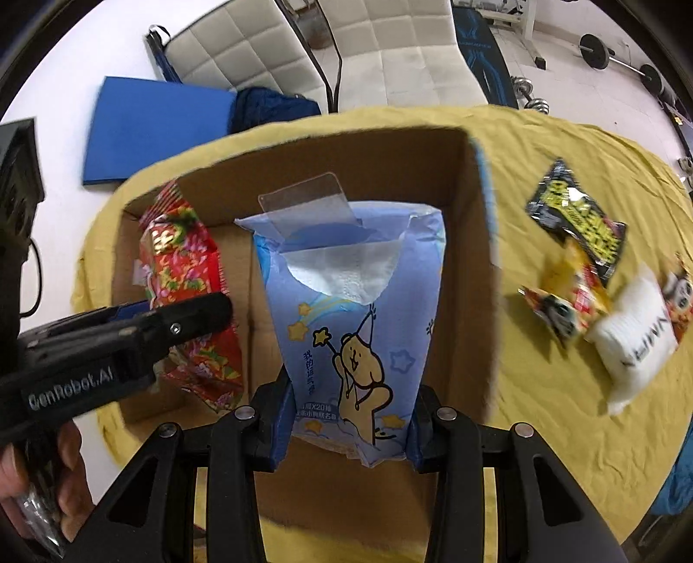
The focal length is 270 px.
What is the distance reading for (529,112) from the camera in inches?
7.59

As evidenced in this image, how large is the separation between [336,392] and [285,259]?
0.157ft

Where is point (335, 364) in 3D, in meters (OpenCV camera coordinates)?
(-0.004, 0.023, 0.084)

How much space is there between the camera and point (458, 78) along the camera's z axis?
20.98 inches

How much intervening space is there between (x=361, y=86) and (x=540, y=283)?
78.3 centimetres

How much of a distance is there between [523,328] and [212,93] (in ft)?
3.051

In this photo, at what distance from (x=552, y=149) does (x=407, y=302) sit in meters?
0.275

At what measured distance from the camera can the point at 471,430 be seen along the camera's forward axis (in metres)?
0.067

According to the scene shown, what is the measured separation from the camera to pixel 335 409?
3.58 inches

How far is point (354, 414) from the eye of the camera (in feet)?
0.279

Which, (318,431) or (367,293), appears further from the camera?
(318,431)

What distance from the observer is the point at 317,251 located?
79 millimetres

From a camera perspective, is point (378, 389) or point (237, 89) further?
point (237, 89)

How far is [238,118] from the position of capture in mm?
635

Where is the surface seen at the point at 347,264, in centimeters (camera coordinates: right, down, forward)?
(0.0, -0.8, 7.7)

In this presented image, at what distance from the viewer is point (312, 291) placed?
0.080 metres

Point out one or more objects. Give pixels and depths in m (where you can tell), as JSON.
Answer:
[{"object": "white pack", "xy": [635, 342]}, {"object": "black-and-yellow snack bag", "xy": [576, 221]}, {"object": "blue tissue pack", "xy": [351, 312], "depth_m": 0.078}, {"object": "yellow-covered counter", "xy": [563, 390], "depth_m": 0.172}, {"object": "open cardboard box", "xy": [472, 269]}]

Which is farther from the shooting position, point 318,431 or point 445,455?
point 318,431
